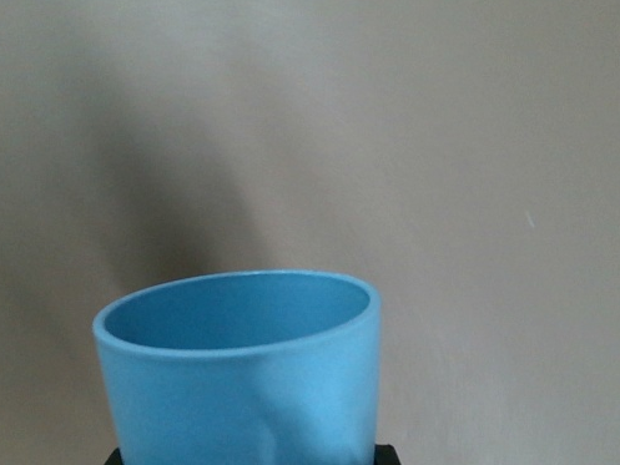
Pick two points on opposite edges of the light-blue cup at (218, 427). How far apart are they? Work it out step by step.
Real size ≈ 6.9 cm
Endpoints: (115, 427), (374, 427)
Apparent size = 374 − 115 = 259 px
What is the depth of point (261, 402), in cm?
10.6
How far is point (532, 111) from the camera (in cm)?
29.6
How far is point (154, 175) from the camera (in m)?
0.31
